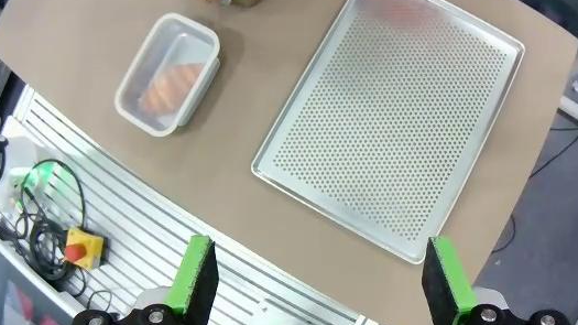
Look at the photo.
> If the bread near column 165, row 94 were tagged 'small' and the perforated metal tray near column 377, row 138 tagged 'large', would the tags be wrong?
No
> With the camera held level facing south, which way from centre lies the bread near column 165, row 94, east or west?
East
